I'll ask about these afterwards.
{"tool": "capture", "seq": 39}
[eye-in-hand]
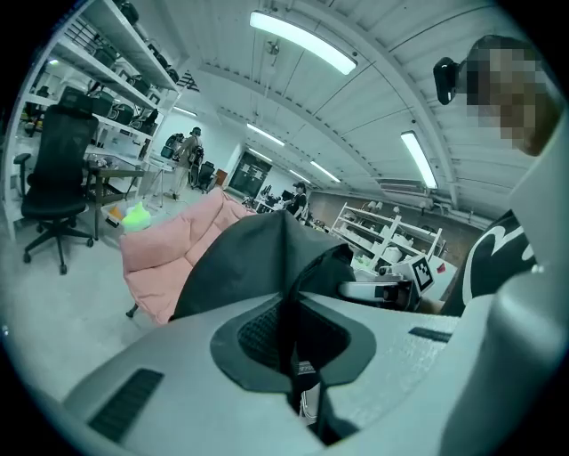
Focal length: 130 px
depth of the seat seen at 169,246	1.9ft
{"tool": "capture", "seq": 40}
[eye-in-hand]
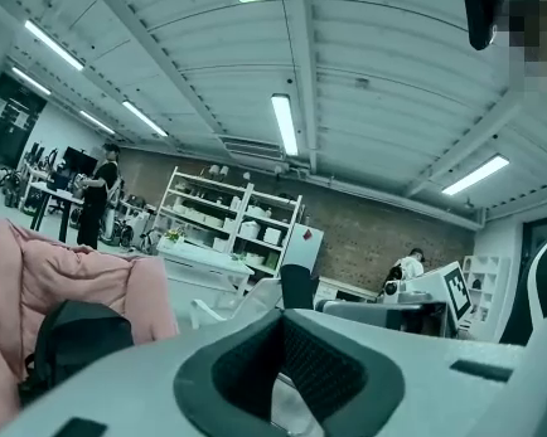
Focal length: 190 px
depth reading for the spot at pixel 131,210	13.4ft
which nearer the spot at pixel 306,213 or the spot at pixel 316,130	The spot at pixel 316,130
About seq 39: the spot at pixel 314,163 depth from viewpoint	13.2ft
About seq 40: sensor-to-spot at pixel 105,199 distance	6.8ft
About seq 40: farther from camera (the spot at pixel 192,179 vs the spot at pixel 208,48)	The spot at pixel 192,179
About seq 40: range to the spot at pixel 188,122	12.0ft
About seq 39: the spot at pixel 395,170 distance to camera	8.2ft
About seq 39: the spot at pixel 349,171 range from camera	13.0ft
